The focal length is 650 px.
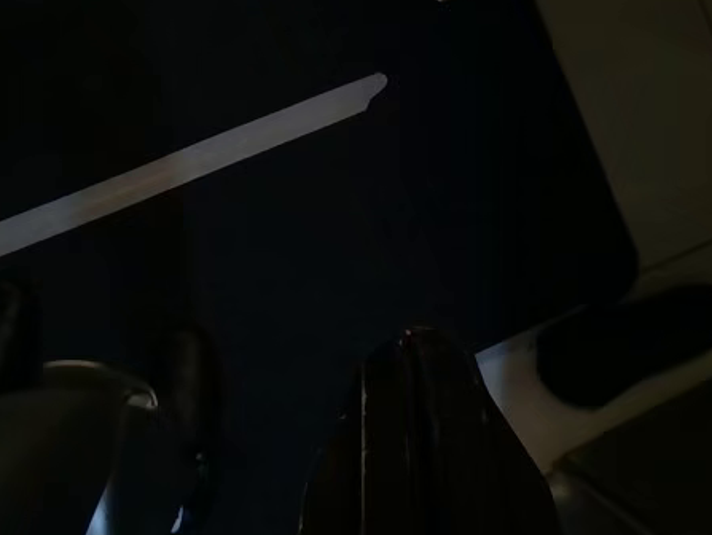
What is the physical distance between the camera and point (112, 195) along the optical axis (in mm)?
609

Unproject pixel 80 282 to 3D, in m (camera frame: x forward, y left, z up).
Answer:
(0.605, 0.259, -0.014)

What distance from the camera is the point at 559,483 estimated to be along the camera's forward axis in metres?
0.608

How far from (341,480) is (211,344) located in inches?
22.13

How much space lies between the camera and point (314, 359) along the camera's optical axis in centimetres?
62.1

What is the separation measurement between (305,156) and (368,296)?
0.148 meters

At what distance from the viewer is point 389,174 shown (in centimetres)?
62.6

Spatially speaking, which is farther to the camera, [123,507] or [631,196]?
[631,196]

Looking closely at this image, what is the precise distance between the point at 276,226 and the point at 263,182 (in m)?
0.044

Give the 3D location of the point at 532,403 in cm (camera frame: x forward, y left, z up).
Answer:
(63.0, -17.0, -13.0)

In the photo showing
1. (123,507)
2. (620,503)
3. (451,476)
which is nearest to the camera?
(451,476)

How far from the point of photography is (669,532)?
452 mm

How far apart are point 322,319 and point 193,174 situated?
18.5 cm

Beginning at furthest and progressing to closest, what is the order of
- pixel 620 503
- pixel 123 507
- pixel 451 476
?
pixel 620 503, pixel 123 507, pixel 451 476

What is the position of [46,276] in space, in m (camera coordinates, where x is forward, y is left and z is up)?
(0.602, 0.289, -0.008)

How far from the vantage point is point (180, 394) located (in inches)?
23.37

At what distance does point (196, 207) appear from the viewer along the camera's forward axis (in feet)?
2.005

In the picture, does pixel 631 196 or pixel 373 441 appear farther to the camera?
pixel 631 196

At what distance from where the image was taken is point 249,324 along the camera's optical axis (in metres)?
0.617

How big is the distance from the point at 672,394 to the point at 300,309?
372 mm

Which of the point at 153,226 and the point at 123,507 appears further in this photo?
the point at 153,226

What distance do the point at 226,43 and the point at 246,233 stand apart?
185 mm

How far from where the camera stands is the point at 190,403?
59.5cm
